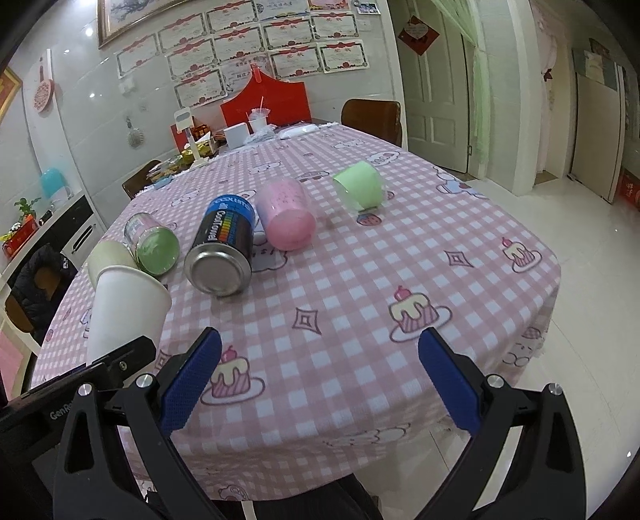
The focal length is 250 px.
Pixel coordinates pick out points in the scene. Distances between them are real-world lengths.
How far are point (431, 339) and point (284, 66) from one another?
144.3cm

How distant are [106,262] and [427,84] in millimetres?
2471

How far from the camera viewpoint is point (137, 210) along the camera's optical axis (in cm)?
58.2

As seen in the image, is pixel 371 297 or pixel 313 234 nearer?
pixel 371 297

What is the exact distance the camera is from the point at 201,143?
0.82m

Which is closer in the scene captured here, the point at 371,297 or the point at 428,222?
the point at 371,297

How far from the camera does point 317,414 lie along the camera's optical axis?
13.8 cm

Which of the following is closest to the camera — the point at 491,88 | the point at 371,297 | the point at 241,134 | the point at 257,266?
the point at 371,297

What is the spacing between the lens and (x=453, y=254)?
0.724 ft

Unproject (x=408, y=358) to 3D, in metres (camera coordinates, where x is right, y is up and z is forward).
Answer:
(0.062, -0.067, 0.155)

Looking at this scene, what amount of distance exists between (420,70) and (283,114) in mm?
1602

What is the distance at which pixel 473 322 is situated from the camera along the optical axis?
0.530 feet

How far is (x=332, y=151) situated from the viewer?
543 millimetres

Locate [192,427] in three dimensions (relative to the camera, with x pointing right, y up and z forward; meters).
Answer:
(-0.094, -0.123, 0.135)

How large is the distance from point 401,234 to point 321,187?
0.602 ft

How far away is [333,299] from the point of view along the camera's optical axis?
0.21 m

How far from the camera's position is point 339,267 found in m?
0.24

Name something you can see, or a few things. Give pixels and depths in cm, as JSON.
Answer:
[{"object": "green cup", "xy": [360, 190], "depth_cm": 27.7}, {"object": "blue-and-black can", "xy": [224, 244], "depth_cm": 20.1}, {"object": "pink cup", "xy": [286, 220], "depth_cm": 24.4}]
